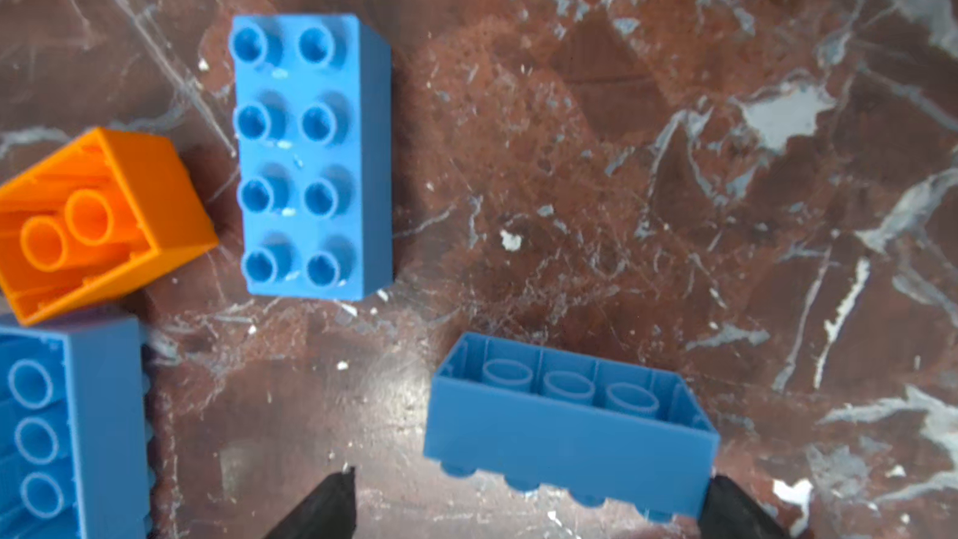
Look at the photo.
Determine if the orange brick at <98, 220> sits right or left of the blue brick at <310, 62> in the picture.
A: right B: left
B: left
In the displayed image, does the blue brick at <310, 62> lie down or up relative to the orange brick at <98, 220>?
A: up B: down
A: up
